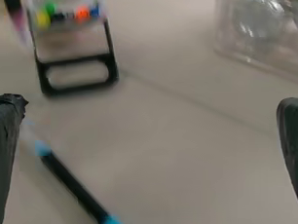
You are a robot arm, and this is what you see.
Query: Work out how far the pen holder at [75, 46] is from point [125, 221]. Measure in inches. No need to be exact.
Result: Around 8 inches
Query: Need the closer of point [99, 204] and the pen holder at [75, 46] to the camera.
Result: Point [99, 204]
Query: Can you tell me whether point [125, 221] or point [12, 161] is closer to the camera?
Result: Point [12, 161]
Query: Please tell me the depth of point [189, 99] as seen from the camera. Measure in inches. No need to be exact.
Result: Around 15 inches
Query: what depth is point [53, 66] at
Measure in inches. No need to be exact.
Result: Around 15 inches
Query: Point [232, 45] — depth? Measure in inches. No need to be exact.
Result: Around 18 inches
